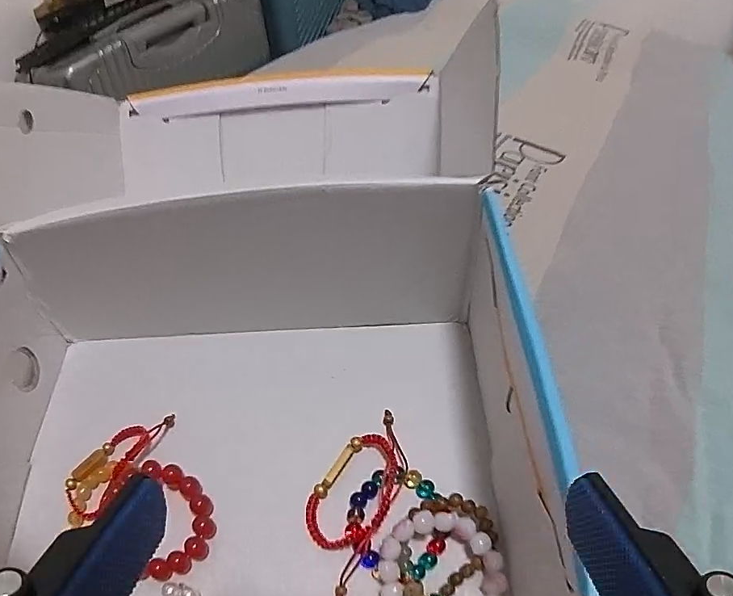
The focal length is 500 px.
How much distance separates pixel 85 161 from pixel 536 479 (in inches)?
18.32

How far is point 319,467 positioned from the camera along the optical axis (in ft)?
0.955

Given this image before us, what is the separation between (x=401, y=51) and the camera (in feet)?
2.674

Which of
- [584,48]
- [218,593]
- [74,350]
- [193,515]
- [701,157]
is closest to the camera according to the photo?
[218,593]

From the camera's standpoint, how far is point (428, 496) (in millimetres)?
270

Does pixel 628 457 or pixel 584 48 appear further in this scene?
pixel 584 48

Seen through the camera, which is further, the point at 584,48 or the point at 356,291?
the point at 584,48

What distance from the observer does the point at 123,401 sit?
331mm

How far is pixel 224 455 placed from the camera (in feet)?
0.984

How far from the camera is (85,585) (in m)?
0.064

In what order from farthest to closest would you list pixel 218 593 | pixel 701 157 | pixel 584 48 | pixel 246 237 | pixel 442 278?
pixel 584 48, pixel 701 157, pixel 442 278, pixel 246 237, pixel 218 593

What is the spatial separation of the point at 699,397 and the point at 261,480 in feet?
1.030

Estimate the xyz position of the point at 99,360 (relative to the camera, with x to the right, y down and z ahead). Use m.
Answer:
(-0.215, 0.046, 0.358)

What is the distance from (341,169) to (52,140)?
28.9 centimetres

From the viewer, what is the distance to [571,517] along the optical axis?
0.102 metres

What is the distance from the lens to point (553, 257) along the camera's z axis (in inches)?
16.27

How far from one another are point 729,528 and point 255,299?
36.3 centimetres

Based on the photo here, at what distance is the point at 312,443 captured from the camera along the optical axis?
0.995ft

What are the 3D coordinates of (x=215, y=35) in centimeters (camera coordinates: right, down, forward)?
(-27.6, -48.9, 79.7)

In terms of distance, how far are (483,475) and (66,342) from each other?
346 mm

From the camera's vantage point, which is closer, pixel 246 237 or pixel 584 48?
pixel 246 237

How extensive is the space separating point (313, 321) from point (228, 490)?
0.449 ft

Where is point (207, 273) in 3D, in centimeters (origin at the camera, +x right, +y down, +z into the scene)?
(-10.9, -1.8, 32.8)
